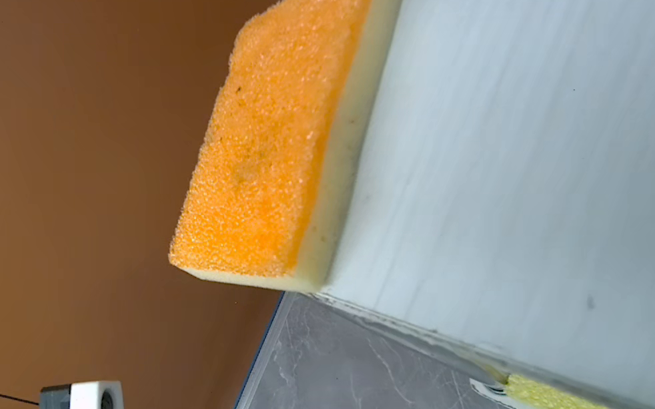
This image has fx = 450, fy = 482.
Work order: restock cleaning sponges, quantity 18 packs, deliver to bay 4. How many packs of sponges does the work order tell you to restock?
18 packs
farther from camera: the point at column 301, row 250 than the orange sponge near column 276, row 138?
No.
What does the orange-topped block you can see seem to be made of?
Porous foam sponge
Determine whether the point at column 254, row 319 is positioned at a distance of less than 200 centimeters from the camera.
Yes.
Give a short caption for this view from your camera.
Orange sponge beside a pale white surface
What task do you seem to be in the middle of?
Possibly handling sponges or cleaning
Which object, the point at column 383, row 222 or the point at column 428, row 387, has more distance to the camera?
The point at column 428, row 387.
